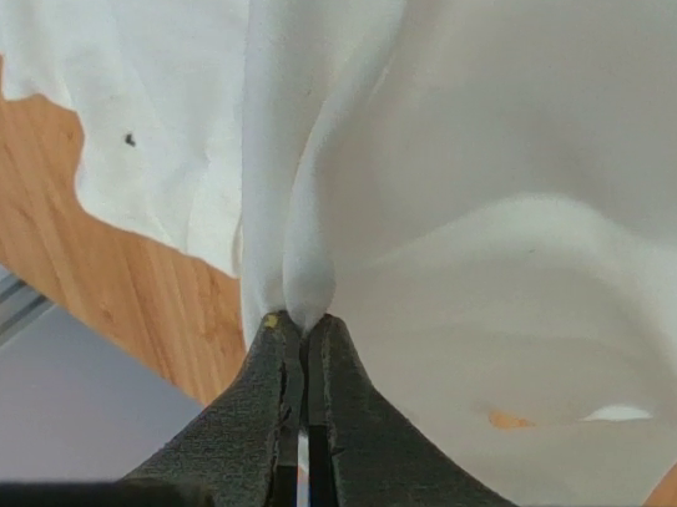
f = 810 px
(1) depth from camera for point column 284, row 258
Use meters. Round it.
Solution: Approximately 0.14 m.
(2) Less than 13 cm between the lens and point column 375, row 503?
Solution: Yes
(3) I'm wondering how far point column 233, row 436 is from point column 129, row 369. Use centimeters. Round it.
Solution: 58 cm or so.
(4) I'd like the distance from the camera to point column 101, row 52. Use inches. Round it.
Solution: I'd estimate 14 in.
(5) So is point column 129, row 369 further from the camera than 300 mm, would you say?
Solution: Yes
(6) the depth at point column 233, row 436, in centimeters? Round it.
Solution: It's about 9 cm away.
